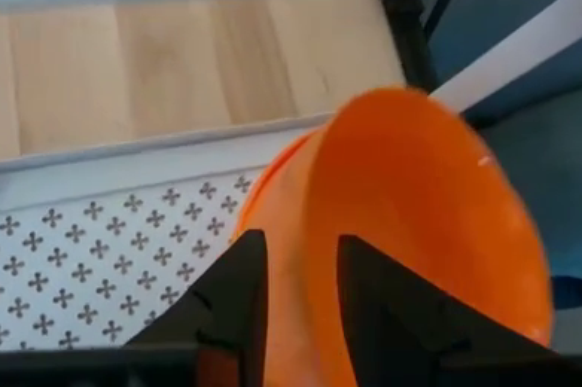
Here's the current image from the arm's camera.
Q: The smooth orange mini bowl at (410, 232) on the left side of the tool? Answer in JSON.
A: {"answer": false}
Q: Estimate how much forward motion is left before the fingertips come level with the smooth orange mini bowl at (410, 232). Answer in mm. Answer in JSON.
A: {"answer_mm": 70}
